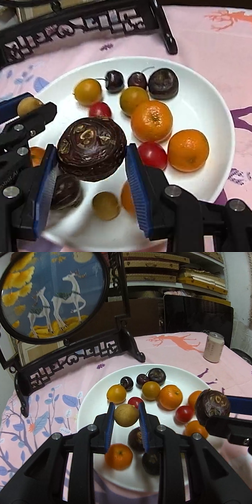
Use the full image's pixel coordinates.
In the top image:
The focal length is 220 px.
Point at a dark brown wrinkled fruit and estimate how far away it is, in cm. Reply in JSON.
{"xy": [90, 154], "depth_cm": 11.1}
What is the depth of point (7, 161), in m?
0.12
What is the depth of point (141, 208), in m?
0.08
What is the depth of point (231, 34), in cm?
33.7
